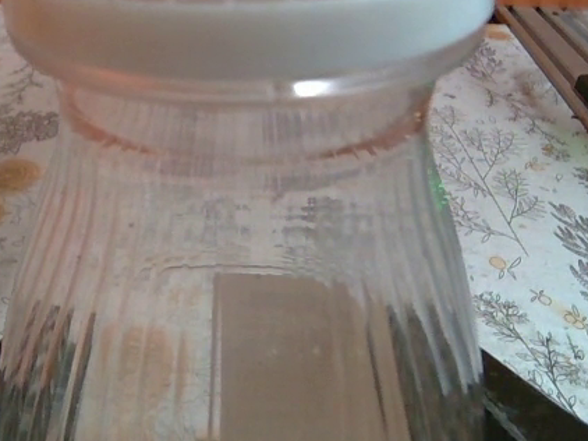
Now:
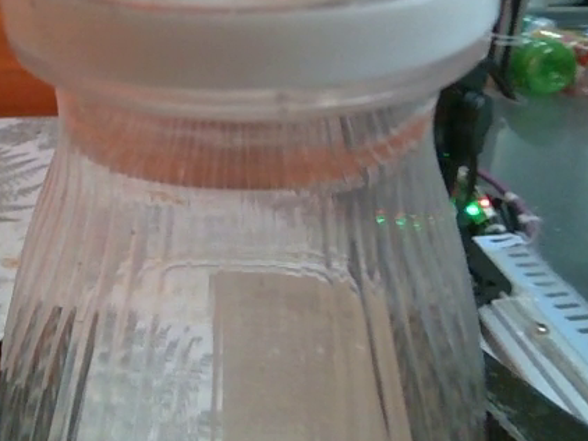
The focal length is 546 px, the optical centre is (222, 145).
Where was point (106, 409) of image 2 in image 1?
moved
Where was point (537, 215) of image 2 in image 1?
out of view
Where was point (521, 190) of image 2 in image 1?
out of view
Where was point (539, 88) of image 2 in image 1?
out of view
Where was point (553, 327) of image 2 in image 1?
out of view
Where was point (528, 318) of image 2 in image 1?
out of view
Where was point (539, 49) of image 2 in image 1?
out of view
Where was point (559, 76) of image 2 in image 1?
out of view
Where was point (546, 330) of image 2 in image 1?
out of view
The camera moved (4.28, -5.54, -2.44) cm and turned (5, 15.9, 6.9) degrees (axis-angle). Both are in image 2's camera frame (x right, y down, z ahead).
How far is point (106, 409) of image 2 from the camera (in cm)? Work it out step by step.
Match in image 1: it moved, so can't triangulate
Depth by eye ~ 6.4 cm
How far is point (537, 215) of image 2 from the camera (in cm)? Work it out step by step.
Match in image 1: out of view, so can't triangulate
Depth by eye ~ 46.4 cm
